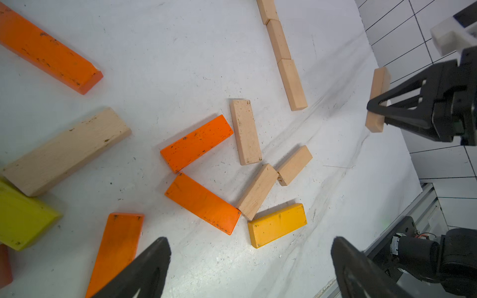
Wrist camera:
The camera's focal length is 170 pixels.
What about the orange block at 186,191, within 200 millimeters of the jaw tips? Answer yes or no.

yes

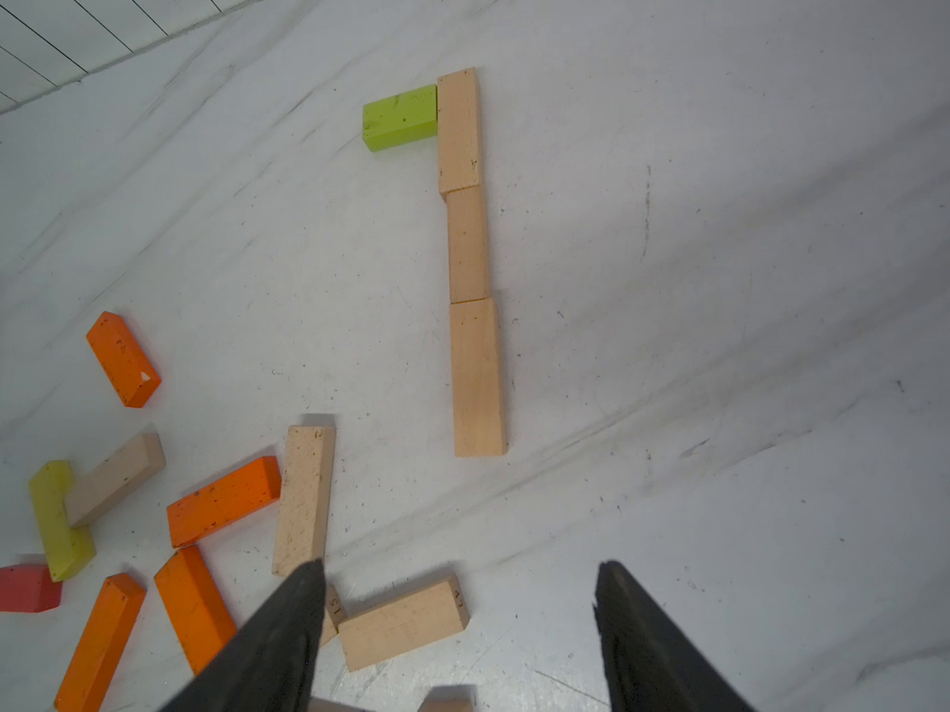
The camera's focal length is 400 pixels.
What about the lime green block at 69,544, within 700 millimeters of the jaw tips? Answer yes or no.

yes

